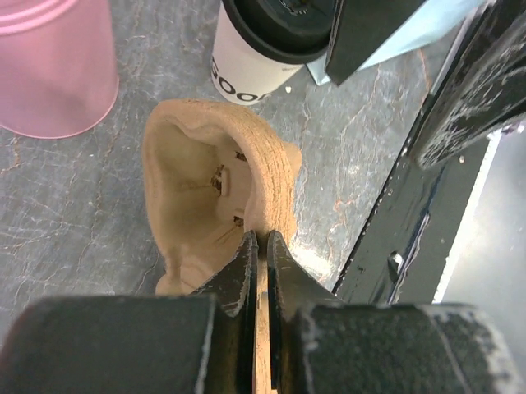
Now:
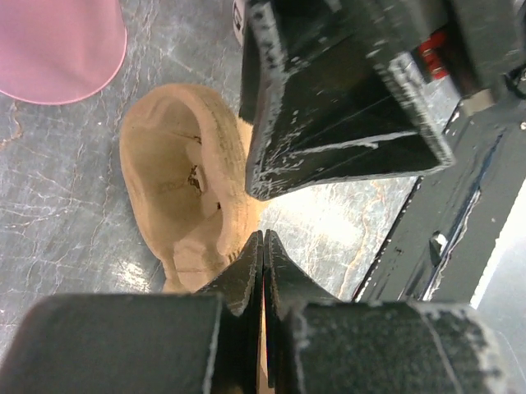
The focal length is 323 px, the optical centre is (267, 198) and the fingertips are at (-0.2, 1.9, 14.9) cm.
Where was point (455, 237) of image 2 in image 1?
[410, 256]
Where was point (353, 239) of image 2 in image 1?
[320, 258]
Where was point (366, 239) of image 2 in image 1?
[331, 258]
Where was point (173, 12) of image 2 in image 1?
[159, 63]
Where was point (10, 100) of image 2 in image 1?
[11, 134]
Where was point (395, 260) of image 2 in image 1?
[358, 278]
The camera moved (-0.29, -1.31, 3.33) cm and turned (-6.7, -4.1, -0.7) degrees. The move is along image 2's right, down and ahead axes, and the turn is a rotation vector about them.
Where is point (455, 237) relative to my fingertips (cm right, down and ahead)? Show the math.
Match in image 1: (410, 256)
Lens distortion: small, but the shift is too small to rely on once the turn is undone
Depth ~ 32.0 cm
Right of the camera ~ 18.8 cm
Down from the camera ~ 3.9 cm
From the fingertips = (right, down, depth) - fingertips = (18.8, 3.9, 32.0) - (-0.2, 1.9, 14.9) = (19.0, 2.0, 17.1) cm
Between the fingers? no
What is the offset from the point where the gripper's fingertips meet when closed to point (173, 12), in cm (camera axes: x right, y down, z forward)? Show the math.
Match in image 1: (159, 63)
Lens distortion: small
With the camera's turn undone = (159, 63) rotated by (6.7, 4.1, 0.7) degrees = (181, 18)
Disparity in x = 181 - 173 = 8 px, too small to triangulate
Depth ~ 25.1 cm
Right of the camera ~ -7.5 cm
Down from the camera ~ -14.6 cm
From the fingertips = (right, down, depth) - fingertips = (-7.5, -14.6, 25.1) - (-0.2, 1.9, 14.9) = (-7.3, -16.5, 10.2) cm
Between the fingers? no
